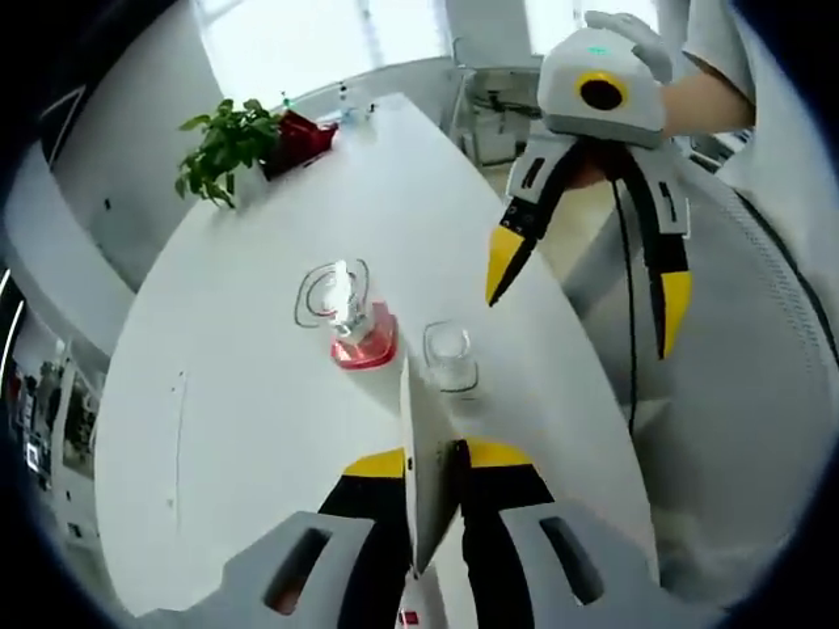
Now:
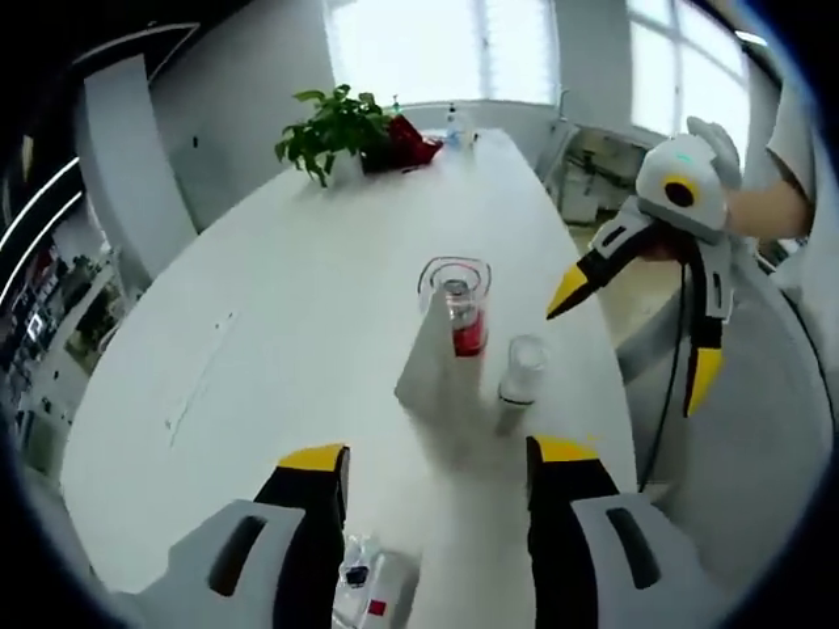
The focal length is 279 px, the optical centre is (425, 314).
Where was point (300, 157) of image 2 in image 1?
[203, 187]
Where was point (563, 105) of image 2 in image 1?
[457, 53]
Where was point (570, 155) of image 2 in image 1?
[476, 98]
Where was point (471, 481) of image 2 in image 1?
hidden
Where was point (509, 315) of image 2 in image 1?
[438, 284]
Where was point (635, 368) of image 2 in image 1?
[588, 299]
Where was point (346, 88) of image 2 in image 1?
[229, 102]
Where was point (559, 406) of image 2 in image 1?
[516, 367]
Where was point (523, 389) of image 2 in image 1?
[458, 378]
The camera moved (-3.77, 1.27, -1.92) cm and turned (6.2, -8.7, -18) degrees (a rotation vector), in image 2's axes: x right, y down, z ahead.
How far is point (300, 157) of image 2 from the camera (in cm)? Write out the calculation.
Match in image 1: (203, 187)
Lens distortion: too large to triangulate
Depth by eye ~ 73.3 cm
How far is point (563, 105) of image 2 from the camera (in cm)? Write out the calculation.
Match in image 1: (457, 53)
Lens distortion: too large to triangulate
Depth by eye ~ 146.8 cm
